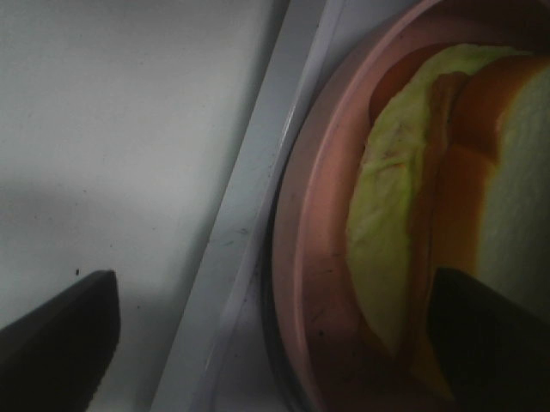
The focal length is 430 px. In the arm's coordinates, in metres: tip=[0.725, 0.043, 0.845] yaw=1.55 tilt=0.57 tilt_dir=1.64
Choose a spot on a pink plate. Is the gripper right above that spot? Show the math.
Pink plate: at (342, 375)
Where the gripper would land: (159, 203)
Error right in the image ≈ 0.057 m
Error up in the image ≈ -0.073 m
Image right, in the arm's axes = (cos(yaw), sin(yaw)) = (cos(1.55), sin(1.55)) = (0.021, 1.000)
Image up, in the arm's axes = (-sin(yaw), cos(yaw)) = (-1.000, 0.021)
Move = error right × image right + error up × image up = 0.057 × (0.021, 1.000) + (-0.073) × (-1.000, 0.021) = (0.074, 0.055) m
Target = tip + move = (0.725, 0.043) + (0.074, 0.055) = (0.799, 0.098) m
Distance to move = √(0.074² + 0.055²) = 0.092 m
Lined up (within 0.02 m)? 0.092 ≥ 0.02, so no
